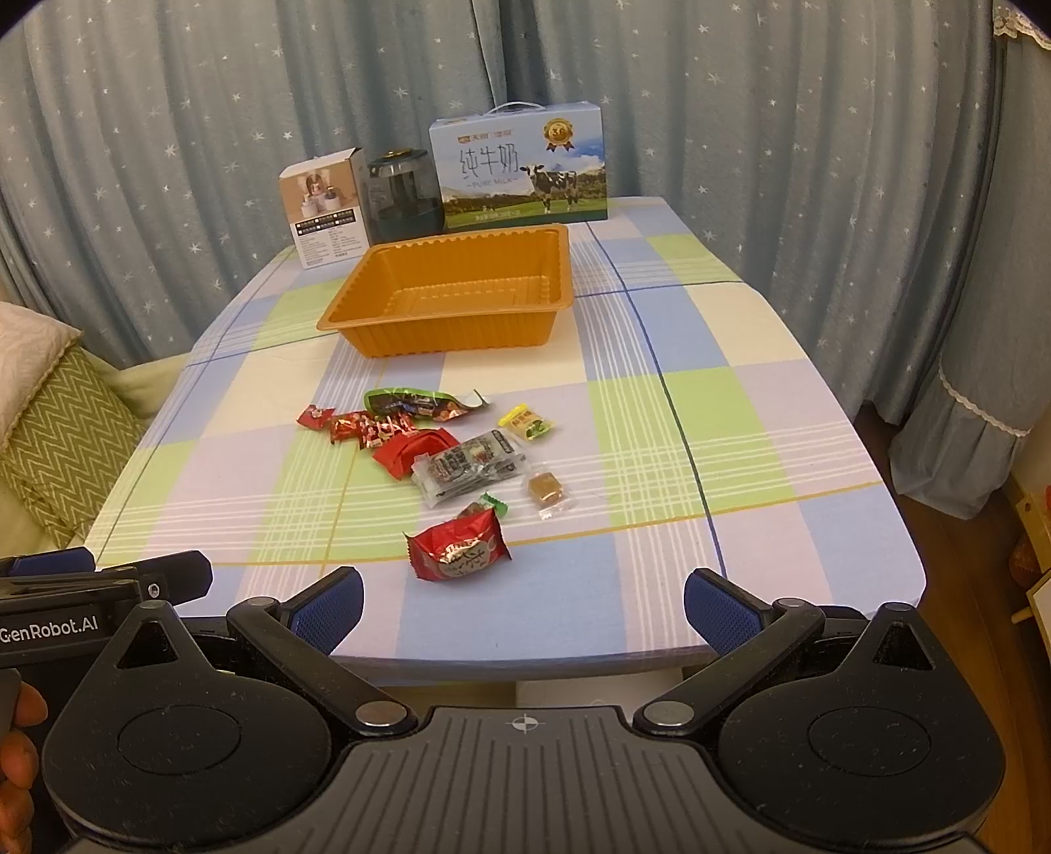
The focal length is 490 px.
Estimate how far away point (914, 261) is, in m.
0.904
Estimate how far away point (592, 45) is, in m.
0.693
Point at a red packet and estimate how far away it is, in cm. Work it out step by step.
Location: (460, 544)
Edge pixels: (444, 522), (471, 574)
Apparent size = sqrt((471 - 444)^2 + (574 - 522)^2) = 59 px
True size: about 3.9 cm
Distance = focal length * true size / apparent size = 490 * 3.9 / 59 = 32.4 cm
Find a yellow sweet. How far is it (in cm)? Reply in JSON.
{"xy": [525, 422], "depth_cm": 42.1}
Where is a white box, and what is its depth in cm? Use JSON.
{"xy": [325, 213], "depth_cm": 72.1}
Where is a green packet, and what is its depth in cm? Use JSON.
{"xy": [420, 402], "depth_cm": 43.7}
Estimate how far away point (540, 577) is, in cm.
32.8
